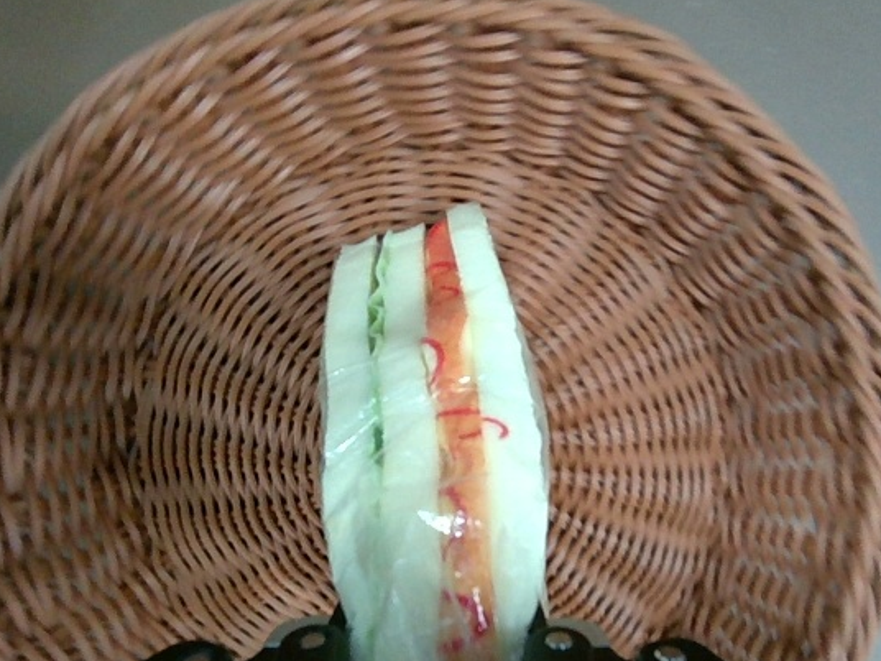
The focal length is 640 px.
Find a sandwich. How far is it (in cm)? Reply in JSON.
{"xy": [436, 457], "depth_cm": 13.5}
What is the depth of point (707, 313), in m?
0.226
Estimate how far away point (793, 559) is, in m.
0.209
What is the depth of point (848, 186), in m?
0.242
